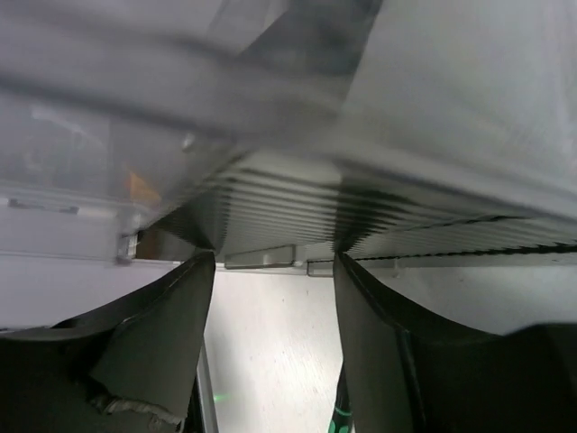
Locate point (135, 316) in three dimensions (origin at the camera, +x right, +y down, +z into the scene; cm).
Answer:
(-3.5, 2.1, 8.0)

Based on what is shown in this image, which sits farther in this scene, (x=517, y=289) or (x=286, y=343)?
(x=286, y=343)

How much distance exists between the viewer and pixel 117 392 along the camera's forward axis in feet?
0.22

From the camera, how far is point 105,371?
62mm

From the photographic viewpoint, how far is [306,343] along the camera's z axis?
295 mm

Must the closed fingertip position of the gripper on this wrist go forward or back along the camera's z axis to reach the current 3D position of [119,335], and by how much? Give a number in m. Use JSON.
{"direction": "back", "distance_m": 0.081}

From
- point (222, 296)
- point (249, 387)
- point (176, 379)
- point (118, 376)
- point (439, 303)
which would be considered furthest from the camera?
point (222, 296)

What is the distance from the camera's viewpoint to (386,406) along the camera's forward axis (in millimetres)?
73

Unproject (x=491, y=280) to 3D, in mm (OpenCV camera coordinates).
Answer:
(97, 28, 167)

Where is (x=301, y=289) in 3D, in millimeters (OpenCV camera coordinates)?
(11, 59, 312)

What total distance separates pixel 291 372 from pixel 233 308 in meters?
0.16

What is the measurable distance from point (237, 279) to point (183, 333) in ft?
1.13

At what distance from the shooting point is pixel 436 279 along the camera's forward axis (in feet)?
0.64

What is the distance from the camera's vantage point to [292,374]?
1.011ft

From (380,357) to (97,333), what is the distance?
0.189ft

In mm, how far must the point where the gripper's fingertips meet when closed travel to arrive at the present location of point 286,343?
199

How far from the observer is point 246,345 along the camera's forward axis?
0.40m

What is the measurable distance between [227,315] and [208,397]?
127 mm

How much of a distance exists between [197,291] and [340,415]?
0.555 ft

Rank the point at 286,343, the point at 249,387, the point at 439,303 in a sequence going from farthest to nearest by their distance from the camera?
the point at 249,387 > the point at 286,343 > the point at 439,303

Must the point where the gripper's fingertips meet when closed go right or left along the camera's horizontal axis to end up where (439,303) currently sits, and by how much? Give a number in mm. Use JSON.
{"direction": "right", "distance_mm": 88}

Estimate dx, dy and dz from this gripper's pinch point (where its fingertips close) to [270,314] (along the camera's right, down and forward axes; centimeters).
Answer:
(-1.2, 7.7, 20.8)

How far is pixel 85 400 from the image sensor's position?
0.06 m

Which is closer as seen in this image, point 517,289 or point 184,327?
point 184,327

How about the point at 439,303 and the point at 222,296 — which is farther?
the point at 222,296

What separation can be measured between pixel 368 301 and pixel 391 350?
0.02 meters

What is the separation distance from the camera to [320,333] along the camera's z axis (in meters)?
0.28
